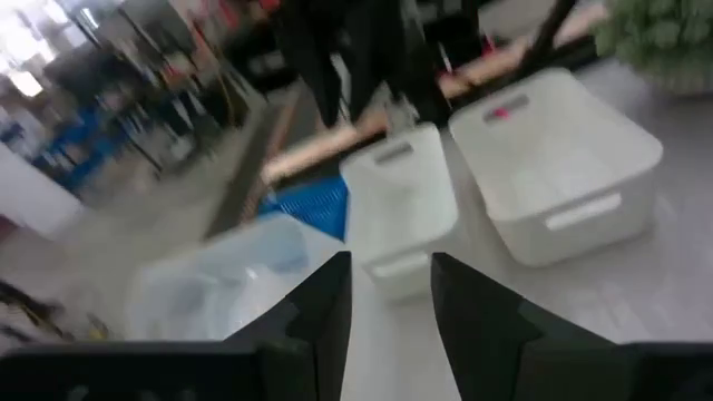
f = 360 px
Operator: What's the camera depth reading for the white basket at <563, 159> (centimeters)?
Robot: ~41 centimeters
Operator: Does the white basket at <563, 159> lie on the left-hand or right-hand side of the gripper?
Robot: right
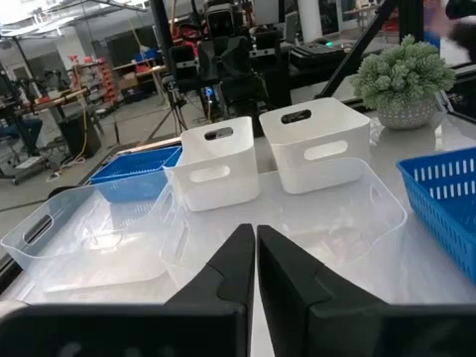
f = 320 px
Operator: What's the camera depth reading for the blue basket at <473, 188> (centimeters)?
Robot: ~35 centimeters
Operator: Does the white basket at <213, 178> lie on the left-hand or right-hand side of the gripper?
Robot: left
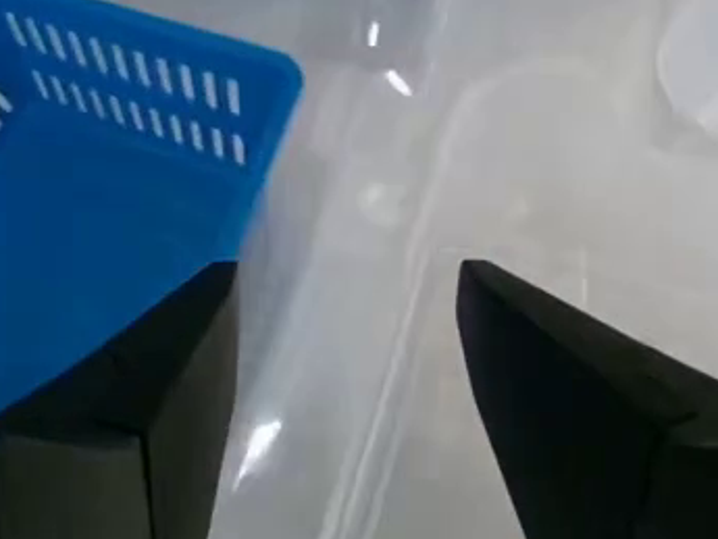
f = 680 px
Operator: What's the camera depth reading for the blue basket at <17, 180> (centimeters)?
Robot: ~23 centimeters
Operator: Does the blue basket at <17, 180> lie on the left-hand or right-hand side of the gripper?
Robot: left
